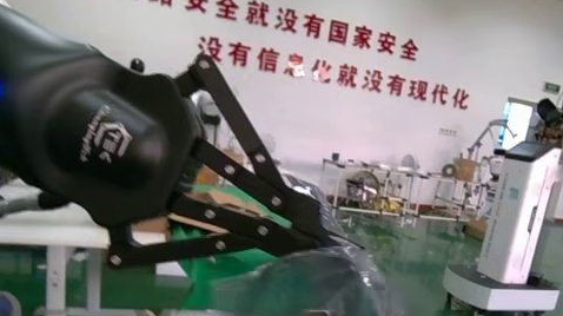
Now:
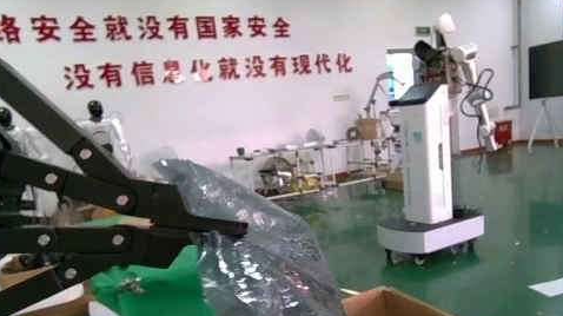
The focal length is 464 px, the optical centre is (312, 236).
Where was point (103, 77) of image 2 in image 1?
[231, 54]
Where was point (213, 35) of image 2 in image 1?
[343, 41]
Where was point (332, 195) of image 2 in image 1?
[410, 224]
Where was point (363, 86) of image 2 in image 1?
[473, 127]
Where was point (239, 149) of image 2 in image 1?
[335, 154]
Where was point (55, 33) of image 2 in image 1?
[203, 5]
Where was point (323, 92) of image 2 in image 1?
[431, 122]
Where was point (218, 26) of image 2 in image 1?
[350, 34]
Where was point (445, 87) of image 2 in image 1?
[558, 152]
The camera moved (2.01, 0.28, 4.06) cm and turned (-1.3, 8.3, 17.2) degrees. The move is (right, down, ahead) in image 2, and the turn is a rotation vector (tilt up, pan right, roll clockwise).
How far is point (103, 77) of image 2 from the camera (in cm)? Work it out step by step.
In image 1: (231, 54)
Lens distortion: small
With the camera's turn undone = (231, 54) rotated by (1.3, -8.3, -17.2) degrees = (104, 78)
Shift in x = 104 - 103 = 1 px, too small to triangulate
Depth by eye ~ 545.0 cm
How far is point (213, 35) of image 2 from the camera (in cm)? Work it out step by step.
In image 1: (343, 41)
Lens distortion: small
With the camera's turn undone = (343, 41) rotated by (1.3, -8.3, -17.2) degrees = (215, 36)
Shift in x = 215 - 213 = 2 px, too small to triangulate
Depth by eye ~ 577.8 cm
